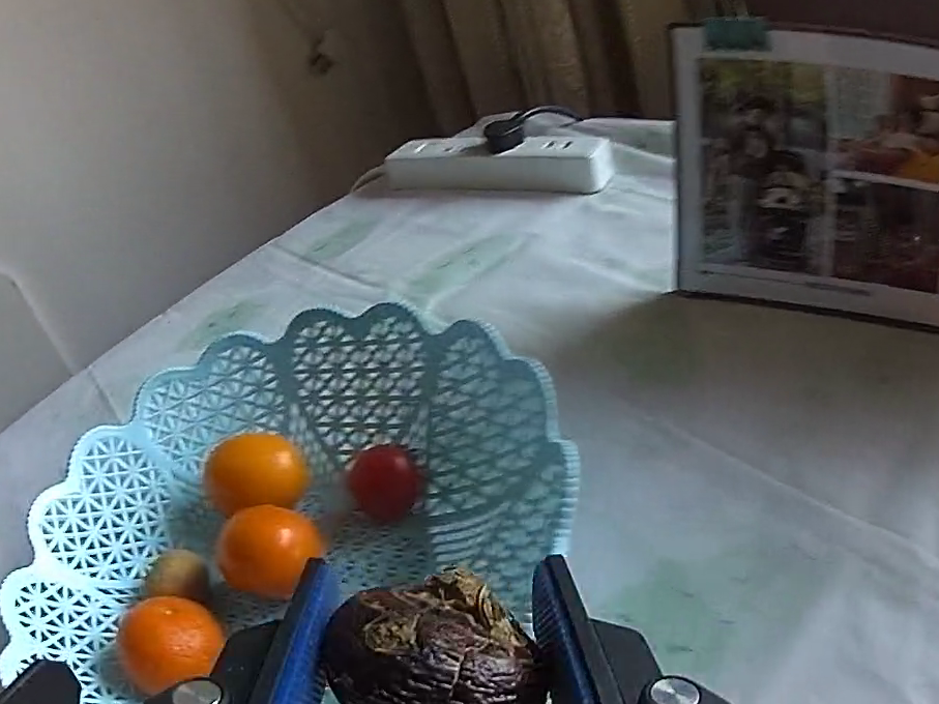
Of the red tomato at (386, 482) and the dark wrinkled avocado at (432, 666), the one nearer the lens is the dark wrinkled avocado.
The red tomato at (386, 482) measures 2.8 centimeters across.
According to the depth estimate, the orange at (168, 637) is 19.2 centimeters from the camera.
